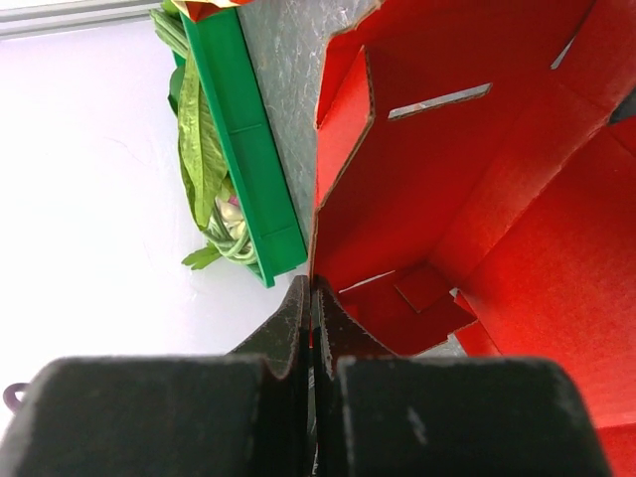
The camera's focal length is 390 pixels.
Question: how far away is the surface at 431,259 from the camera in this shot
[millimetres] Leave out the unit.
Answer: 207

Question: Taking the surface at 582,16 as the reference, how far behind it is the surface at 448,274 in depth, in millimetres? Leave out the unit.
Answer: 90

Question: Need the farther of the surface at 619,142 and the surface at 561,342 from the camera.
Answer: surface at 561,342

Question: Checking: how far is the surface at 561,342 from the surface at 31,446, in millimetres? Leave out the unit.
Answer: 169

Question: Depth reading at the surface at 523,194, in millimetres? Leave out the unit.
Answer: 147

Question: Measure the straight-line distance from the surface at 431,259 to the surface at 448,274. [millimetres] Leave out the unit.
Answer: 12

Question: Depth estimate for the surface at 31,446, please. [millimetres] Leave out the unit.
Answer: 30

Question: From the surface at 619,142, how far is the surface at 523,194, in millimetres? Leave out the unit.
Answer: 37

